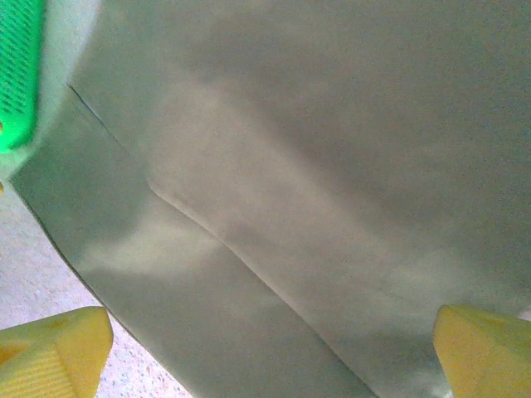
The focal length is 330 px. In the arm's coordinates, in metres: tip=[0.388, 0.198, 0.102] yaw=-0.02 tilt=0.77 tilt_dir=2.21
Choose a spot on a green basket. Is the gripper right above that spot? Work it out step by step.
Green basket: pixel (21, 16)
Spot straight below the gripper: (357, 286)
Gap right in the picture: about -0.337 m
Gap up in the picture: about 0.264 m
Picture right, in the arm's axes = (cos(yaw), sin(yaw)) = (cos(-0.02), sin(-0.02)) = (1.000, -0.020)
Picture up, in the arm's axes = (-sin(yaw), cos(yaw)) = (0.020, 1.000)
Move = gap right * picture right + gap up * picture up = -0.337 * (1.000, -0.020) + 0.264 * (0.020, 1.000) = (-0.332, 0.271) m
New position = tip + move = (0.388, 0.198) + (-0.332, 0.271) = (0.056, 0.469) m
Length of the move = sqrt((-0.332)^2 + 0.271^2) = 0.429 m
Lined up (within 0.02 m)? 0.429 >= 0.02, so no
